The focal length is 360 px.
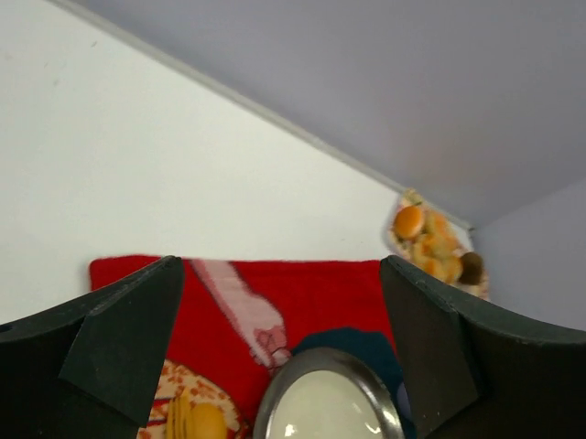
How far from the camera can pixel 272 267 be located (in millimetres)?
485

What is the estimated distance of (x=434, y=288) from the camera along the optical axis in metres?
0.10

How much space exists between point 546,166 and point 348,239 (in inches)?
20.40

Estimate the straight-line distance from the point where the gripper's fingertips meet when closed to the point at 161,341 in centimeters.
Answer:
5.4

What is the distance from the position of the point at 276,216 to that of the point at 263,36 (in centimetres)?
28.7

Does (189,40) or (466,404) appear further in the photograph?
(189,40)

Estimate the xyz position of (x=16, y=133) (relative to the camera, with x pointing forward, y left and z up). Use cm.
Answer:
(37.6, 29.6, 9.6)

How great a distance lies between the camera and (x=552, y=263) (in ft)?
2.64

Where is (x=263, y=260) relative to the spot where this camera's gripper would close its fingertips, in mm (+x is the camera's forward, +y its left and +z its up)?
(339, 38, -32)

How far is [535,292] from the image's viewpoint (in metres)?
0.81

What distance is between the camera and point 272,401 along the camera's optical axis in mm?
379

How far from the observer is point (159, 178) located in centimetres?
45.6

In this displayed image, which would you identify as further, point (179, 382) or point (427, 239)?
point (427, 239)

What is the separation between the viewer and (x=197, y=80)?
1.943ft

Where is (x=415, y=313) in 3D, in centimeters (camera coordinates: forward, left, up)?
(11.1, -3.7, -2.8)

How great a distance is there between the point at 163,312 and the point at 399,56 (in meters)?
0.60

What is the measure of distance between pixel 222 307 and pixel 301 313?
0.376ft

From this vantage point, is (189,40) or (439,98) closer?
(189,40)

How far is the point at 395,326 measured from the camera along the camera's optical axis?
0.13 meters

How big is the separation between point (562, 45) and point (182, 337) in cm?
70.6

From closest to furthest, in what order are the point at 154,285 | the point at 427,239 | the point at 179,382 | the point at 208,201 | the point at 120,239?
the point at 154,285, the point at 179,382, the point at 120,239, the point at 208,201, the point at 427,239

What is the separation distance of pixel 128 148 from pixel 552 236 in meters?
0.90

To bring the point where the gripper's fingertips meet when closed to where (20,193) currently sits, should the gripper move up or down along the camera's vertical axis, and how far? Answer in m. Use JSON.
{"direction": "up", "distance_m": 0.047}

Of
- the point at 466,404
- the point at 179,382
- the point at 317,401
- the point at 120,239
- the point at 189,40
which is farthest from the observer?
the point at 189,40

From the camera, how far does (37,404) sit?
6.7 cm

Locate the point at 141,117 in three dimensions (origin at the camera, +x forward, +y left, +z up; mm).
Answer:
(485, 210, 146)

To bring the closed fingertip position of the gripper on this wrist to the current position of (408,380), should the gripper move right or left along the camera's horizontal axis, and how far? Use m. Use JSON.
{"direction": "right", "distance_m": 0.044}
